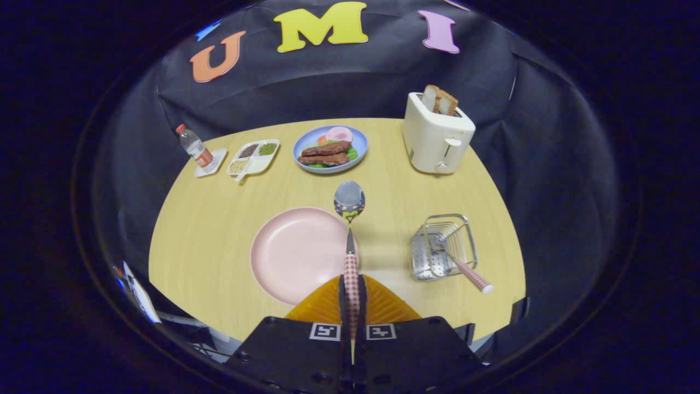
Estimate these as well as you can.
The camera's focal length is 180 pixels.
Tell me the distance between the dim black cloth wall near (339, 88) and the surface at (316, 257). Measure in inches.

26.3 inches.

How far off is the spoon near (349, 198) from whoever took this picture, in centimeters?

19.6 centimeters.

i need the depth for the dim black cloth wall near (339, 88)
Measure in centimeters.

55.2 centimeters.

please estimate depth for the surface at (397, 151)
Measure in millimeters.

480 millimeters.

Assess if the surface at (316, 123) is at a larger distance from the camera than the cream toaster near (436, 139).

Yes.

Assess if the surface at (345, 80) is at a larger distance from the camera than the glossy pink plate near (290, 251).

Yes.

